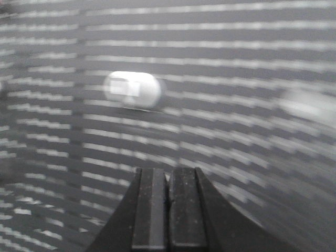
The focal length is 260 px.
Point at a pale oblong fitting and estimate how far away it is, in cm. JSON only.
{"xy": [132, 89], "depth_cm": 23.1}
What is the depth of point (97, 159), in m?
0.287
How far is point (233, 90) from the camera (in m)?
0.236
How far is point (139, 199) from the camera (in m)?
0.088
